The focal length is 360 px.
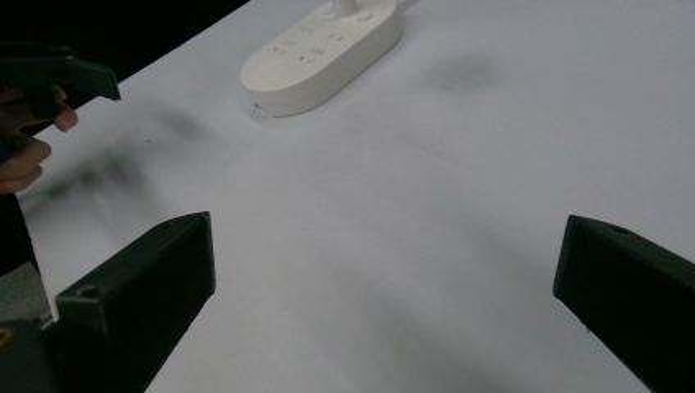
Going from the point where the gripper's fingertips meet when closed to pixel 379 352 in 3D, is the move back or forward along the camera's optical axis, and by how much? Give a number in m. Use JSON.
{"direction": "forward", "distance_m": 0.061}

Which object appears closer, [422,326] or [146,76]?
[422,326]

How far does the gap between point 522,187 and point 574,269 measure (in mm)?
134

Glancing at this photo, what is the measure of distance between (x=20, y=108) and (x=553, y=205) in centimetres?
40.3

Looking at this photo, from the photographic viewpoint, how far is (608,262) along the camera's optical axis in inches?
2.97

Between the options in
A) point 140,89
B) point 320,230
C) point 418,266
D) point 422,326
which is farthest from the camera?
point 140,89

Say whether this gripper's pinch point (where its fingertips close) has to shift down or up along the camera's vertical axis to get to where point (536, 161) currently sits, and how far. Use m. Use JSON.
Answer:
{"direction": "up", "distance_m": 0.028}

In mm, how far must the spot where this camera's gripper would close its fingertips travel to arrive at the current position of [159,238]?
61

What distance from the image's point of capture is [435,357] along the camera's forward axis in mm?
165

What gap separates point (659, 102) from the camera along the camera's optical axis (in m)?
0.216

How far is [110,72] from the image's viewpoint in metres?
0.276

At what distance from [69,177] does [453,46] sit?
40.6 cm

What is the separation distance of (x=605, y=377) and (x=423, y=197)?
0.123 metres

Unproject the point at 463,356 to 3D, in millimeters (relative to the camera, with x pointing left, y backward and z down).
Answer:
(-53, -162, 73)

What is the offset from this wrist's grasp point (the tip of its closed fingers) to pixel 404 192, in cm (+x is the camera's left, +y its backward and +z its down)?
(-2.8, -11.9, -0.9)

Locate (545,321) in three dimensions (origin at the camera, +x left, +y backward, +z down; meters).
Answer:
(-0.090, -0.161, 0.057)

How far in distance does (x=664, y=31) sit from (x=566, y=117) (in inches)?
4.26

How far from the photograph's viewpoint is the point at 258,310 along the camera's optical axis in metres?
0.208

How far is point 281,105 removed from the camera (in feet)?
1.029

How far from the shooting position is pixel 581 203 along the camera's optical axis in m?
0.191

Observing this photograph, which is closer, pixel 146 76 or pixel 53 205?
pixel 53 205

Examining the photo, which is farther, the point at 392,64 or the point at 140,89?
the point at 140,89

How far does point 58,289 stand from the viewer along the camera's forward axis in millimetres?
265

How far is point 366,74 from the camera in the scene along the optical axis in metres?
0.331

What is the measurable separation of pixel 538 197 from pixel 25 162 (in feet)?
1.292

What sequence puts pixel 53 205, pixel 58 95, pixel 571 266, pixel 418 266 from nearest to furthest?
1. pixel 571 266
2. pixel 418 266
3. pixel 58 95
4. pixel 53 205

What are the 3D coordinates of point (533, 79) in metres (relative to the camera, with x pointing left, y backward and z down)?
(-0.138, -0.262, -0.087)
